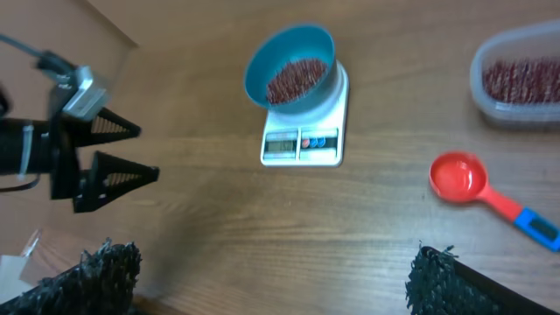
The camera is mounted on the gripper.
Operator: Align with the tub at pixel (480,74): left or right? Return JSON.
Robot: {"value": "right"}
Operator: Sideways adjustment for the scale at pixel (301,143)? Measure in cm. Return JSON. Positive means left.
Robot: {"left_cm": -3.9}
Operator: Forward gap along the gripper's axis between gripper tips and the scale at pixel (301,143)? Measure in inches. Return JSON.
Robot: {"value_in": 15.4}
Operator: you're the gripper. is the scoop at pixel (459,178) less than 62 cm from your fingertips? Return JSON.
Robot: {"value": true}
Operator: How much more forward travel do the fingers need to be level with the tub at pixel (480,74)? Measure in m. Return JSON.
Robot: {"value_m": 0.291}
